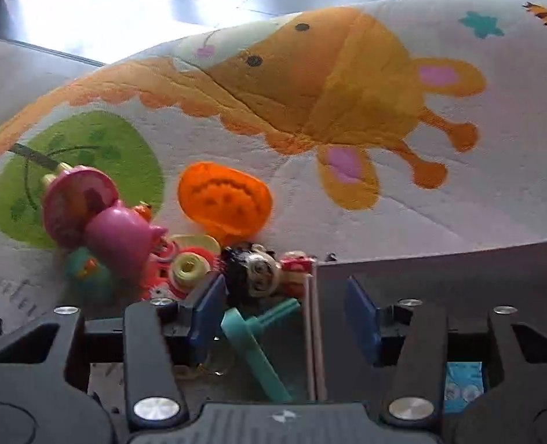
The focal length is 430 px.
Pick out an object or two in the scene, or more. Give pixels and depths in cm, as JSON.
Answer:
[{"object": "doll keychain", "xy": [261, 267], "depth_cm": 24.4}, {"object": "blue packet", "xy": [462, 385], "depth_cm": 18.4}]

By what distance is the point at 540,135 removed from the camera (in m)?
0.31

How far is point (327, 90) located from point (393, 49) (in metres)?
0.08

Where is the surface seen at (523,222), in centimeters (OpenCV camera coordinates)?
(18.4, 0.4, 28.2)

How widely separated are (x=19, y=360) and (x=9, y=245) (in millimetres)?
258

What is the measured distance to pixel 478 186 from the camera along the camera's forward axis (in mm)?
301

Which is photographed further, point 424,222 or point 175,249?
point 424,222

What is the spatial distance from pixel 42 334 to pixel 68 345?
0.01 m

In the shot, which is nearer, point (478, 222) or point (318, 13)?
point (478, 222)

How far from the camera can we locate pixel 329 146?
0.33m

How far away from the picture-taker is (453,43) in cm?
35.3

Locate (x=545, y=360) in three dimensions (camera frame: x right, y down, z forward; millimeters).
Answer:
(54, 29, 71)

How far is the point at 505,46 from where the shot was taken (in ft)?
1.14

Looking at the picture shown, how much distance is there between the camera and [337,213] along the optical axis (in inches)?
11.70

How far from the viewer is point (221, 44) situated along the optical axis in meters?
0.39

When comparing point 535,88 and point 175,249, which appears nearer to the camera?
point 175,249

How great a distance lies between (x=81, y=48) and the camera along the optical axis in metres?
1.36

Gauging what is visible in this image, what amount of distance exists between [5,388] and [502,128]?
0.37 metres
